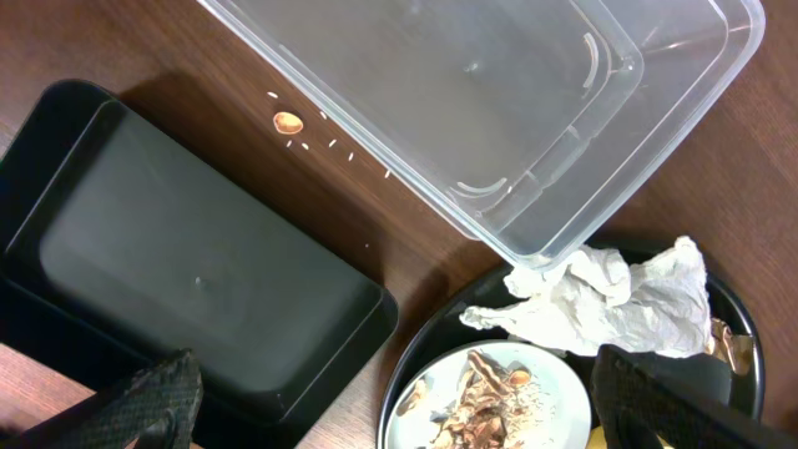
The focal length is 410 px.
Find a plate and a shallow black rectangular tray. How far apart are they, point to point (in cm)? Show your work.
Plate: at (564, 394), depth ≈ 36.0 cm
Shallow black rectangular tray: at (79, 337), depth ≈ 31.0 cm
Offset in the image plane ≈ 40.1 cm
Depth offset = 36.0 - 31.0 = 5.0 cm
Total distance = sqrt(offset in the image plane^2 + depth offset^2) = sqrt(40.1^2 + 5.0^2) = 40.4 cm
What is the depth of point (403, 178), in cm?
30.9
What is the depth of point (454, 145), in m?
0.31
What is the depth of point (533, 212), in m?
0.31
